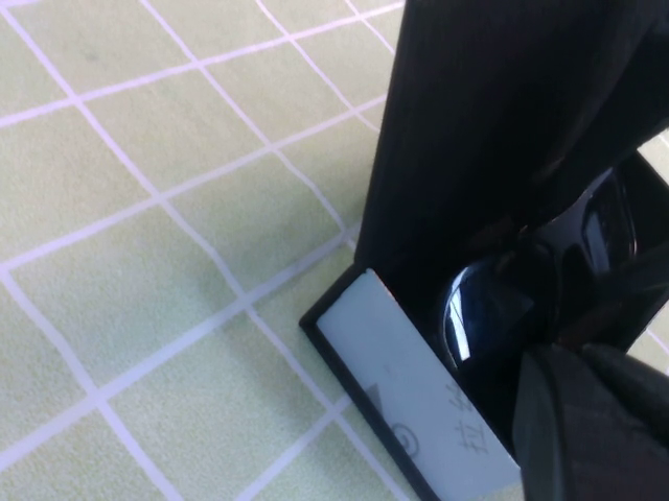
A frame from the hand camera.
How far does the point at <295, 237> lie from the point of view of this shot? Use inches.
7.9

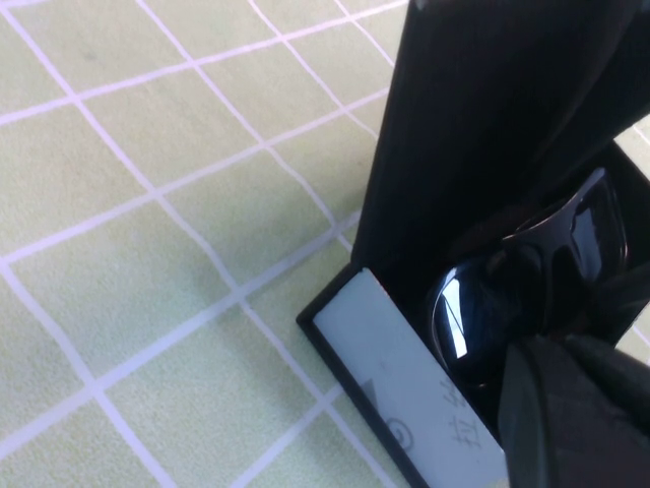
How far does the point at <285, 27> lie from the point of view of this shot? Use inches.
10.2

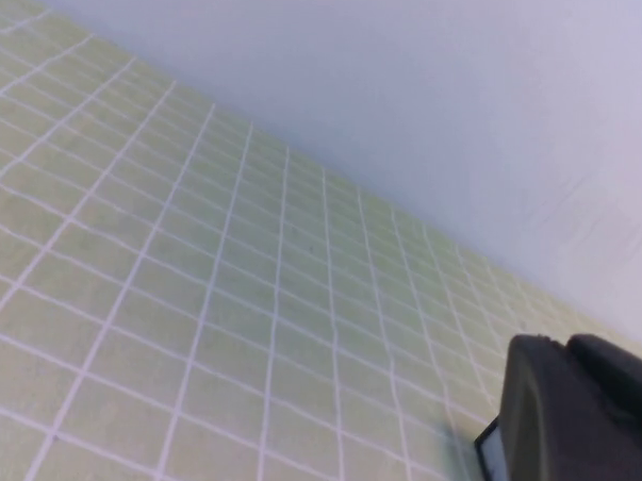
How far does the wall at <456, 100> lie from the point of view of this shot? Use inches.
29.1

